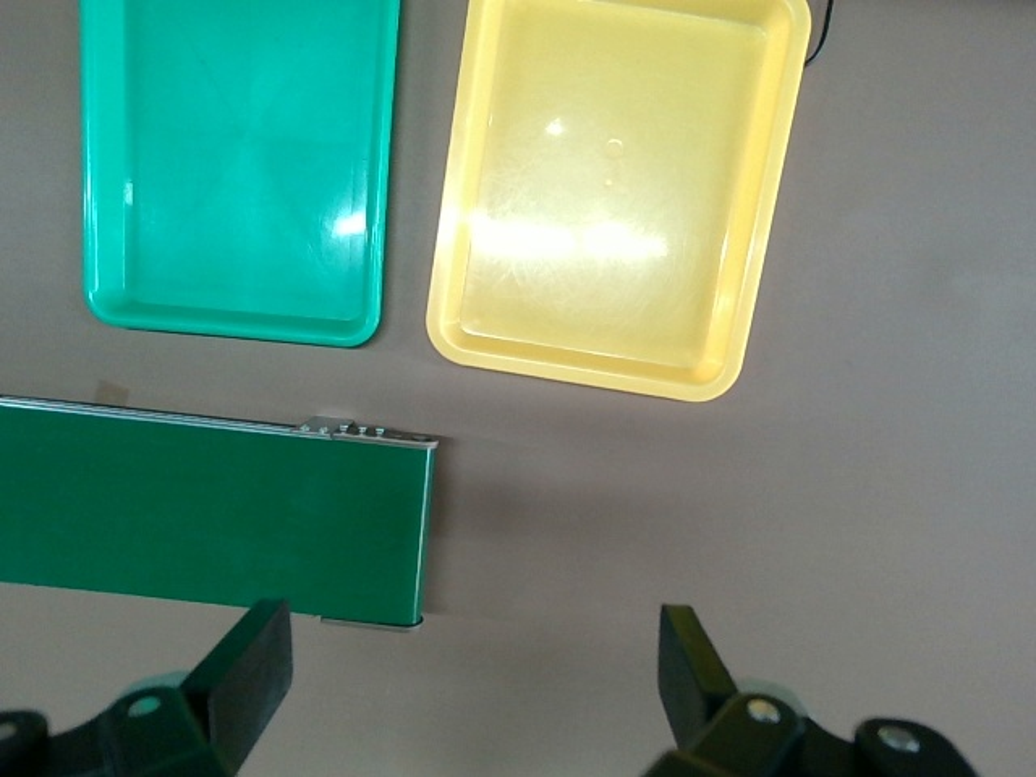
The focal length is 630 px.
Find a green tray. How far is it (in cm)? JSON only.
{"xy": [243, 161], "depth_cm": 53.0}
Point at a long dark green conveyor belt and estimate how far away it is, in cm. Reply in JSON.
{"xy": [211, 510], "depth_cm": 49.9}
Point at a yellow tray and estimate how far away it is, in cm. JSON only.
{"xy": [615, 195], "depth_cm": 52.7}
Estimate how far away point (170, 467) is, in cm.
49.4
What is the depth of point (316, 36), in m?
0.514
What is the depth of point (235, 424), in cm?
50.0
